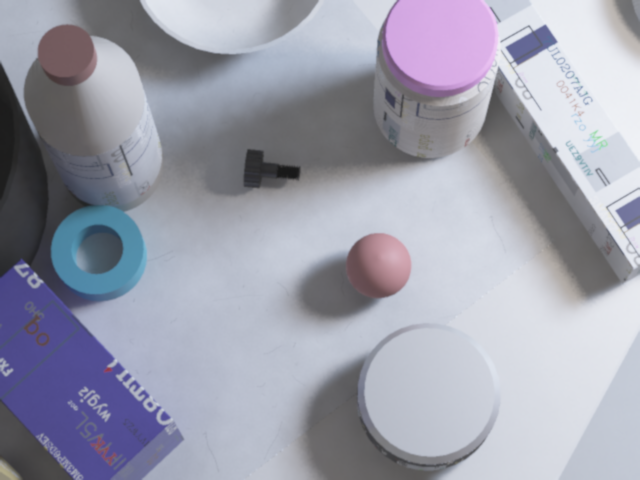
camera range to the spot at (384, 43) = 94.7 centimeters
the ball seen at (378, 265) depth estimate = 99.4 centimeters
the bottle seen at (94, 119) camera depth = 90.6 centimeters
